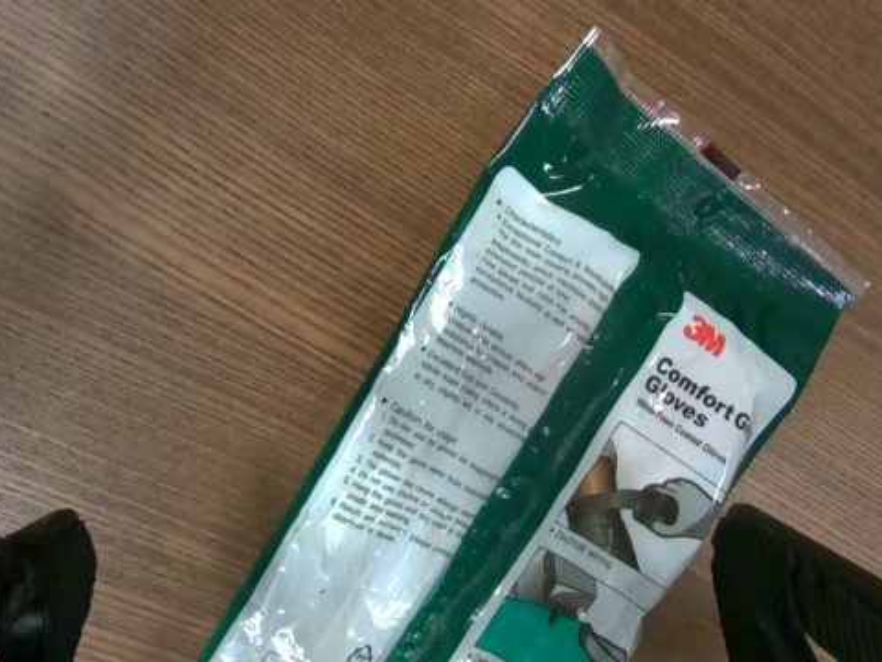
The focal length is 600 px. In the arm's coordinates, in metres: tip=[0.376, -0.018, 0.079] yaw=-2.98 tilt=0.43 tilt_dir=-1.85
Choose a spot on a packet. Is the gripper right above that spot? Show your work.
Packet: at (579, 392)
Where the gripper would land: (347, 431)
Offset right in the image ≈ 0.073 m
Offset up in the image ≈ 0.010 m
Image right, in the arm's axes = (cos(yaw), sin(yaw)) = (cos(-2.98), sin(-2.98)) = (-0.987, -0.161)
Image up, in the arm's axes = (-sin(yaw), cos(yaw)) = (0.161, -0.987)
Move = offset right × image right + offset up × image up = 0.073 × (-0.987, -0.161) + 0.010 × (0.161, -0.987) = (-0.070, -0.022) m
Goal = tip + move = (0.376, -0.018) + (-0.070, -0.022) = (0.306, -0.040) m
Length of the move = √((-0.070)² + (-0.022)²) = 0.073 m
Lined up (within 0.02 m)? 0.073 ≥ 0.02, so no
